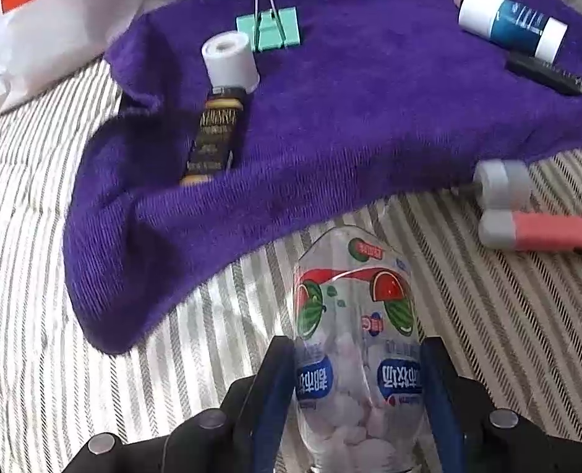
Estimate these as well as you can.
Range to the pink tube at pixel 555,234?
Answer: 13.4 centimeters
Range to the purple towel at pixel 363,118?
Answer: 19.0 centimeters
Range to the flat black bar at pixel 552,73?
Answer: 18.6 centimeters
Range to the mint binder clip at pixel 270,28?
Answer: 23.2 centimeters
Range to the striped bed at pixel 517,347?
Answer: 12.3 centimeters
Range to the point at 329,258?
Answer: 10.0 centimeters
